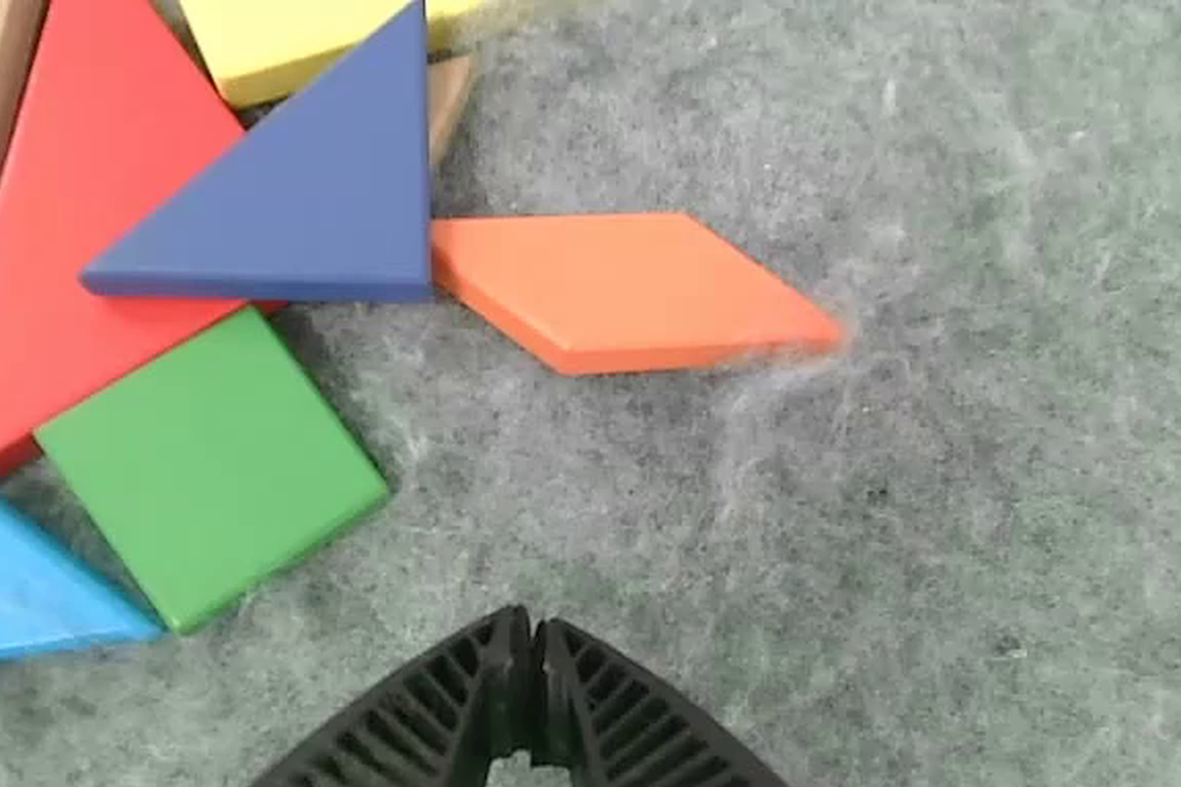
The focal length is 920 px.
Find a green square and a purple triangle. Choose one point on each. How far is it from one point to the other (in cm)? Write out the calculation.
Green square: at (210, 463), depth ≈ 13.1 cm
Purple triangle: at (296, 190), depth ≈ 13.4 cm
Gap in the image plane ≈ 4.1 cm
Depth gap = 13.4 − 13.1 = 0.3 cm
Distance = √(gap in the image plane² + depth gap²) = √(4.1² + 0.3²) = 4.1 cm
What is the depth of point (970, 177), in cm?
16.6
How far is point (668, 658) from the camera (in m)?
0.14
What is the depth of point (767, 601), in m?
0.15
